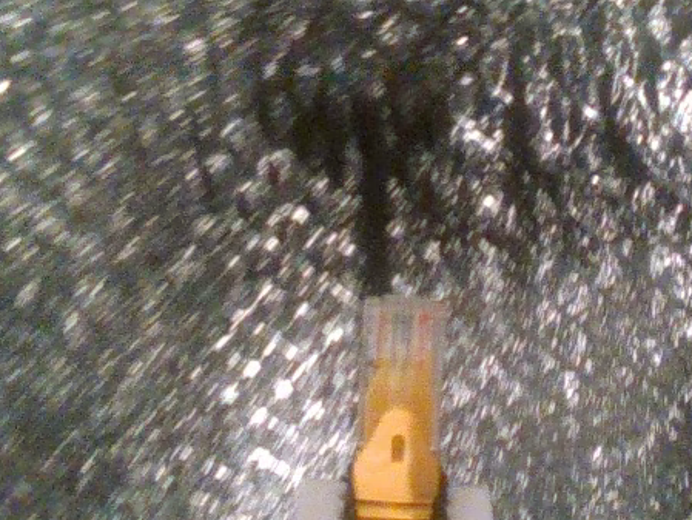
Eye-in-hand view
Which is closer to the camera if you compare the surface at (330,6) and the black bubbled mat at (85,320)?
surface at (330,6)
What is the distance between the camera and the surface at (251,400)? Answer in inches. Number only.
8.3
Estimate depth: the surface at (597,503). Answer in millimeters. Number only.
229
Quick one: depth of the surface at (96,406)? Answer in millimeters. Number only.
209
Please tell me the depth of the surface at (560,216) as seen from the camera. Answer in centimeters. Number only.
19.4
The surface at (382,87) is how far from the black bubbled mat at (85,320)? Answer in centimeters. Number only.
7.9
